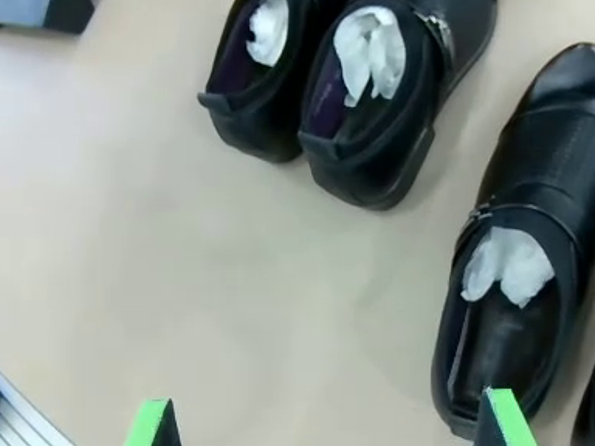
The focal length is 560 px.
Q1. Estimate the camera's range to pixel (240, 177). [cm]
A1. 47.6

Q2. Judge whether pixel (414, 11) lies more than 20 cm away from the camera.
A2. Yes

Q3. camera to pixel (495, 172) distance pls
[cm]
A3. 33.1

